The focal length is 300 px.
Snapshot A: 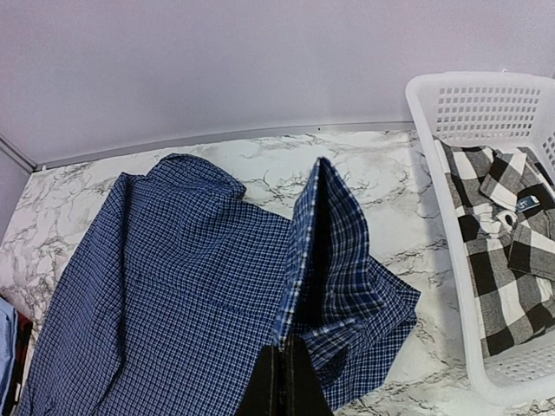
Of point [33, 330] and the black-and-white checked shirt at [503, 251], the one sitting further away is point [33, 330].
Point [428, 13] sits 26.1 cm from the camera.
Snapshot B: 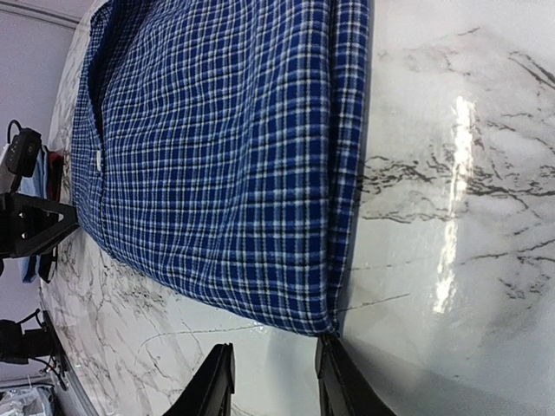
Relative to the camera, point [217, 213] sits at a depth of 12.0 cm.
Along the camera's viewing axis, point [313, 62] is 8.5 cm out.
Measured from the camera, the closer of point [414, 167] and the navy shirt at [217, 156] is point [414, 167].
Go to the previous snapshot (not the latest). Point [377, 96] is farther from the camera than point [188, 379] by 8.6 cm.
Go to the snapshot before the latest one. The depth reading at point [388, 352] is 25.5 cm.
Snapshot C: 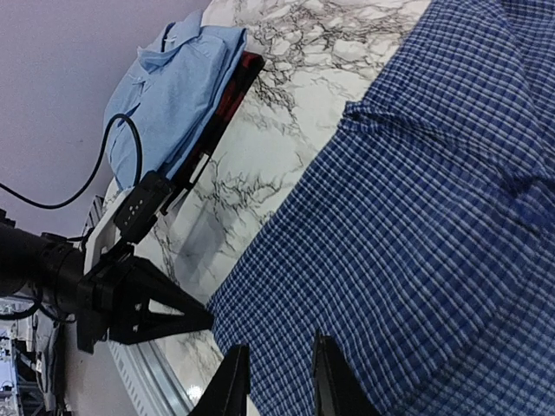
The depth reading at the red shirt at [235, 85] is 30.9 cm.
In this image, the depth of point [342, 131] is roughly 19.2 cm.
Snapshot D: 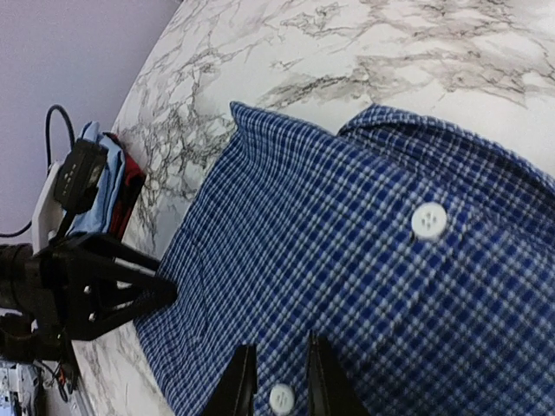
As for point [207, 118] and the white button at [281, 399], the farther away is point [207, 118].
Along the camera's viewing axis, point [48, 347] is 39.4 cm out.
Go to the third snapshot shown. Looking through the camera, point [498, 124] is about 13.0 cm away.
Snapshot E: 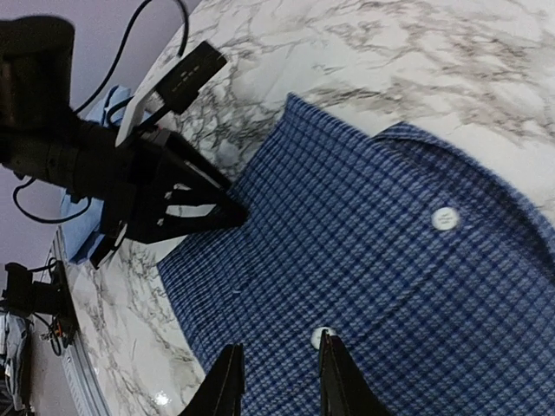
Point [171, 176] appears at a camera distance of 18.9 cm.
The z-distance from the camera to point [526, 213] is 12.0 cm.
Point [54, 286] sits 46.0 cm from the camera.
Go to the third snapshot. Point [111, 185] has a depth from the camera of 52.9 cm.
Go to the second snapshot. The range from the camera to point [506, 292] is 6.2 cm.
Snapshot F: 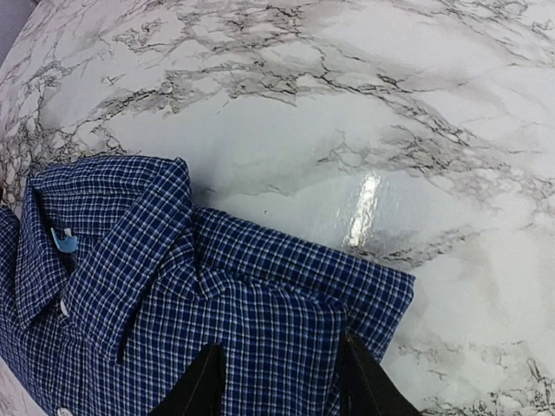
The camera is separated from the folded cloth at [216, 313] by 13.1 cm.
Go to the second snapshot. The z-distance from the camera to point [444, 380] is 7.0 cm.
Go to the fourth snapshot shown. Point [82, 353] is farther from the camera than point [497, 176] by 26.5 cm.
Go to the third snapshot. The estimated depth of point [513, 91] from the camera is 12.5 cm.
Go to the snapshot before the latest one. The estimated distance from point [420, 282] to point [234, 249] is 13.2 cm.
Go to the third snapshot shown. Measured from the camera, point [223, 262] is 27.3 cm away.
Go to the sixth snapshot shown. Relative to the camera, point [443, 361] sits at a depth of 12.8 cm.
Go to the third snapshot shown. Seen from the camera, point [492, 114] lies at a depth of 13.3 cm.
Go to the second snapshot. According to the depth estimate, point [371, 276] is 8.9 cm from the camera.
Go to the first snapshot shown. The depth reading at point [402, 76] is 34.8 cm.
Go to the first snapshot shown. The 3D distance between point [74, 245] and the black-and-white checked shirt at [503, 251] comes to 63.7 cm.
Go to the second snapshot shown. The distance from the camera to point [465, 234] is 7.2 cm.
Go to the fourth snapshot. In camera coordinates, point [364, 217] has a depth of 11.5 cm.
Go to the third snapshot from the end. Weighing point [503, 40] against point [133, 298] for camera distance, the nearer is point [503, 40].
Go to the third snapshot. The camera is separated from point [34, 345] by 80.9 cm.
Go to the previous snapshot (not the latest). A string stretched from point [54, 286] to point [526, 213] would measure 67.0 cm.
